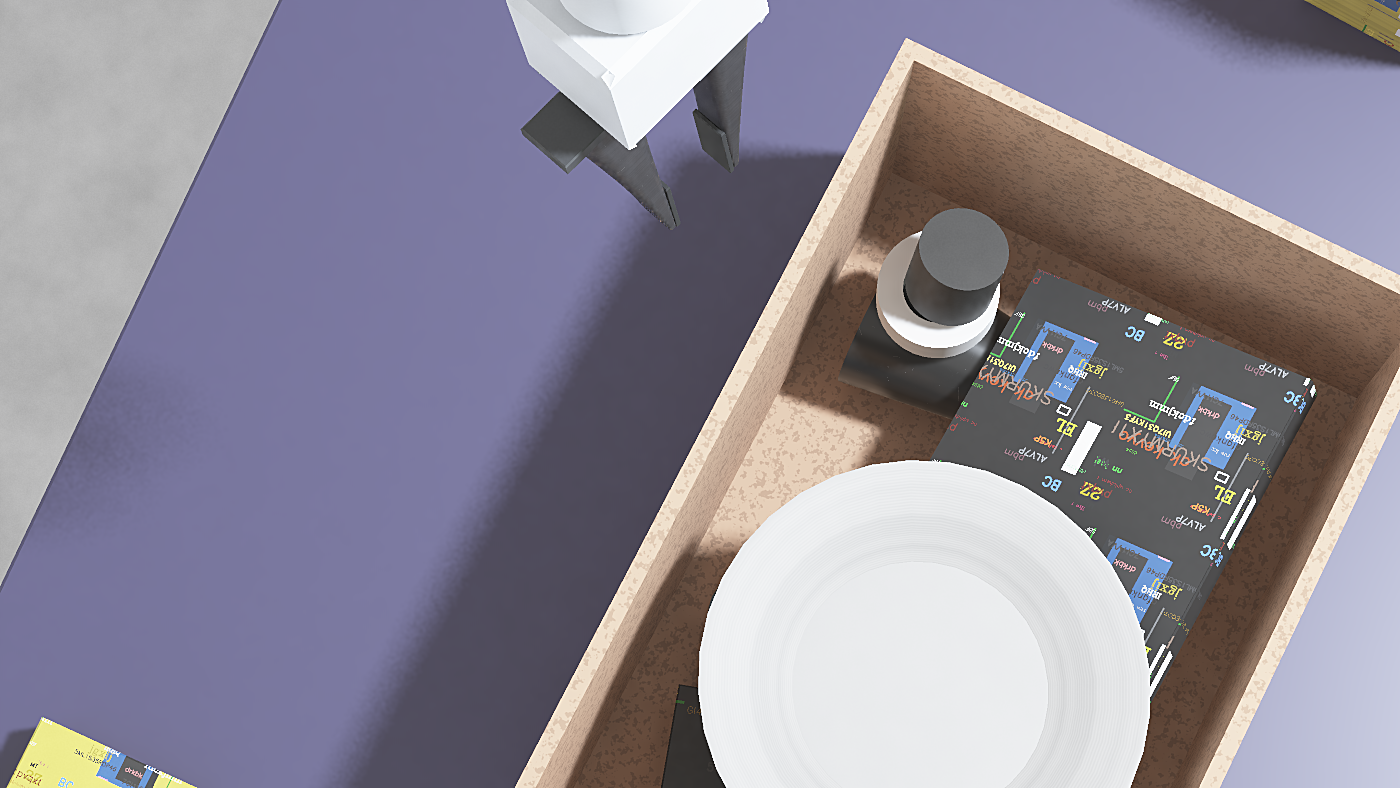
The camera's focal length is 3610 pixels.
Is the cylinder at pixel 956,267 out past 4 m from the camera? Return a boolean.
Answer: False
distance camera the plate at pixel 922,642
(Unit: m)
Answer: 1.55 m.
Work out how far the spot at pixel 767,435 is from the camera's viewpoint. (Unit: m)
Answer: 1.70 m.
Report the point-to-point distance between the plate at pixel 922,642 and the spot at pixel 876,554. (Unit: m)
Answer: 0.04 m.
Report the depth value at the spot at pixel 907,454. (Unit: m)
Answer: 1.70 m.
